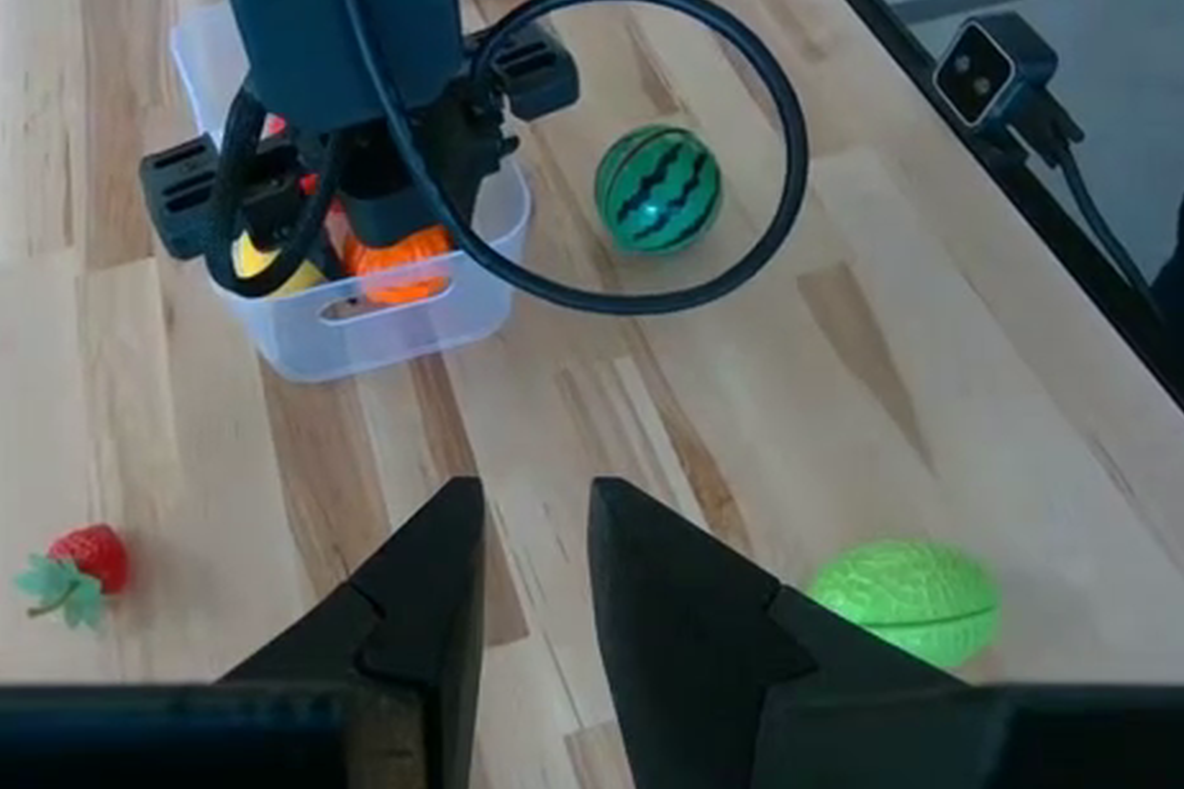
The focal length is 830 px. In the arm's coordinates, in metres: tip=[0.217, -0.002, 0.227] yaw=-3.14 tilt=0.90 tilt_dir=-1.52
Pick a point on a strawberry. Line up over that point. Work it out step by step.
Strawberry: pixel (73, 575)
Going straight down, the gripper lands at: (543, 761)
Offset right in the picture ~ -0.185 m
Offset up in the picture ~ 0.065 m
Picture right, in the arm's axes = (cos(yaw), sin(yaw)) = (cos(-3.14), sin(-3.14)) = (-1.000, -0.002)
Picture up, in the arm's axes = (-sin(yaw), cos(yaw)) = (0.002, -1.000)
Move = offset right * picture right + offset up * picture up = -0.185 * (-1.000, -0.002) + 0.065 * (0.002, -1.000) = (0.185, -0.065) m
Goal = tip + move = (0.217, -0.002) + (0.185, -0.065) = (0.402, -0.067) m
Distance to move = sqrt(0.185**2 + (-0.065)**2) = 0.196 m
Already lined up (within 0.02 m)? 0.196 >= 0.02, so no
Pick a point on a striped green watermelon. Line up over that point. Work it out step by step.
Striped green watermelon: pixel (659, 172)
Going straight down, the gripper lands at: (543, 761)
Offset right in the picture ~ 0.066 m
Offset up in the picture ~ 0.249 m
Picture right, in the arm's axes = (cos(yaw), sin(yaw)) = (cos(-3.14), sin(-3.14)) = (-1.000, -0.002)
Picture up, in the arm's axes = (-sin(yaw), cos(yaw)) = (0.002, -1.000)
Move = offset right * picture right + offset up * picture up = 0.066 * (-1.000, -0.002) + 0.249 * (0.002, -1.000) = (-0.066, -0.249) m
Goal = tip + move = (0.217, -0.002) + (-0.066, -0.249) = (0.151, -0.251) m
Distance to move = sqrt((-0.066)**2 + (-0.249)**2) = 0.258 m
Already lined up (within 0.02 m)? 0.258 >= 0.02, so no
